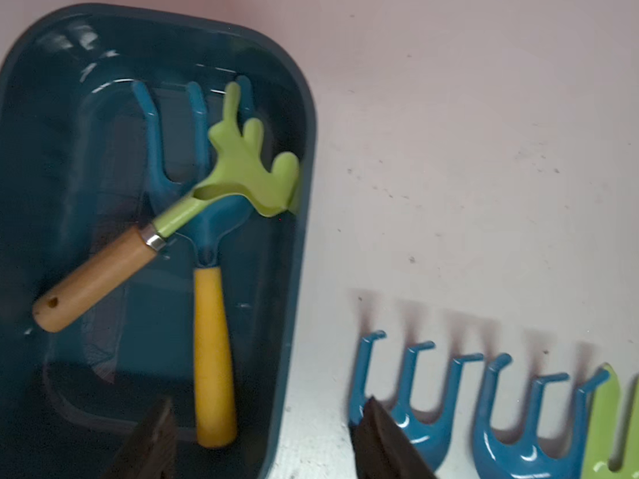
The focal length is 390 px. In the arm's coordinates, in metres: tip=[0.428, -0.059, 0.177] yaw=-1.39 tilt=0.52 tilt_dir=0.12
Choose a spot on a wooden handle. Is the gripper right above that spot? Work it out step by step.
Wooden handle: pixel (118, 261)
Going straight down, the gripper lands at: (255, 298)
Offset right in the picture ≈ -0.083 m
Offset up in the picture ≈ 0.026 m
Picture right, in the arm's axes = (cos(yaw), sin(yaw)) = (cos(-1.39), sin(-1.39)) = (0.180, -0.984)
Picture up, in the arm's axes = (-sin(yaw), cos(yaw)) = (0.984, 0.180)
Move = offset right * picture right + offset up * picture up = -0.083 * (0.180, -0.984) + 0.026 * (0.984, 0.180) = (0.011, 0.086) m
Target = tip + move = (0.428, -0.059) + (0.011, 0.086) = (0.439, 0.027) m
Length of the move = sqrt(0.011^2 + 0.086^2) = 0.087 m
Lined up (within 0.02 m)? 0.087 >= 0.02, so no
